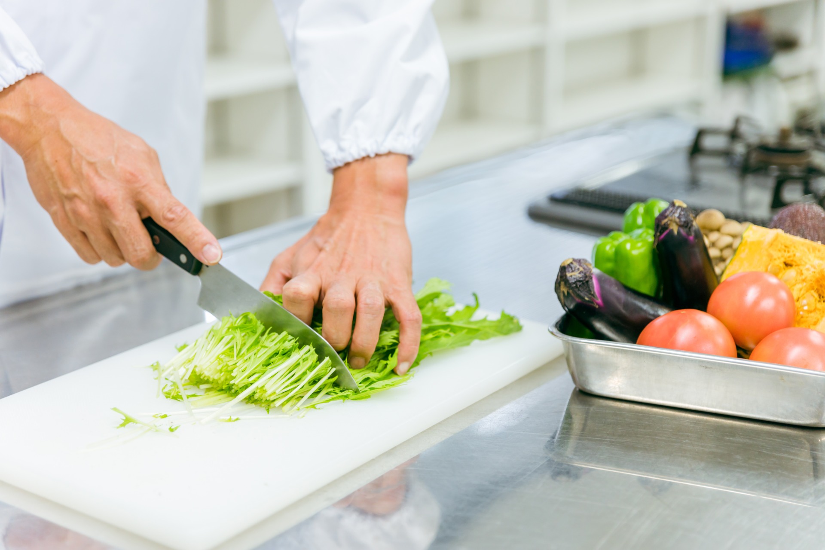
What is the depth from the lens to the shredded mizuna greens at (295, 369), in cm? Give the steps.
Edges: (158, 385), (518, 319)
Real span parallel to the image plane ≈ 30.4 cm
Apparent span = √((518 - 158)² + (385 - 319)²) = 366 px
Focal length ≈ 1840 px
Depth = focal length × real span / apparent span = 1840 × 30.4 / 366 = 152.8 cm
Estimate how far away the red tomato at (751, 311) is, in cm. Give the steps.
Edges: (723, 323), (787, 286)
Real span parallel to the image plane ≈ 6.1 cm
Apparent span = √((787 - 723)² + (323 - 286)²) = 74 px
Depth = focal length × real span / apparent span = 1840 × 6.1 / 74 = 151.7 cm
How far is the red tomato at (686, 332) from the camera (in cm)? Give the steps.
Edges: (637, 338), (736, 352)
Real span parallel to the image plane ≈ 8.0 cm
Apparent span = √((736 - 637)² + (352 - 338)²) = 100 px
Depth = focal length × real span / apparent span = 1840 × 8.0 / 100 = 147.2 cm
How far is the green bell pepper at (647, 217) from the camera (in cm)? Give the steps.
Edges: (625, 211), (667, 206)
Real span parallel to the image plane ≈ 3.9 cm
Apparent span = √((667 - 625)² + (211 - 206)²) = 42 px
Depth = focal length × real span / apparent span = 1840 × 3.9 / 42 = 170.9 cm
